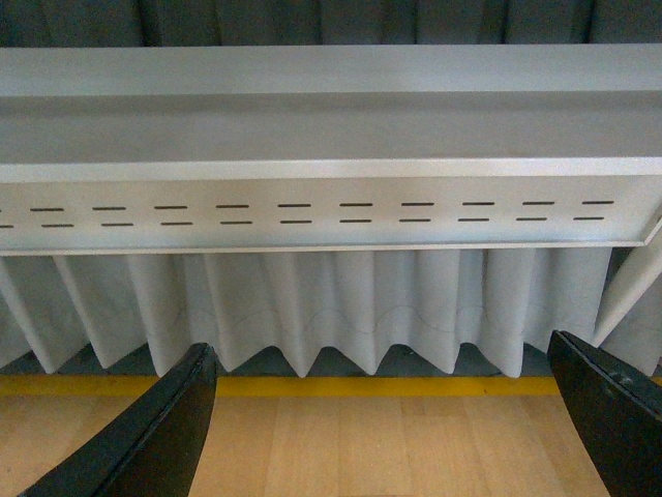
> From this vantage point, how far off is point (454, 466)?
Point (454, 466) sits about 0.679 meters away.
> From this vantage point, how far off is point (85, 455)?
Point (85, 455) sits about 0.067 meters away.
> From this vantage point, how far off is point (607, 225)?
Point (607, 225) sits about 0.646 meters away.
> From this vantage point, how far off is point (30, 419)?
Point (30, 419) sits about 0.723 meters away.
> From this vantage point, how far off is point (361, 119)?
Point (361, 119) sits about 0.504 meters away.
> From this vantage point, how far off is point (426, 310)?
Point (426, 310) sits about 0.733 meters away.
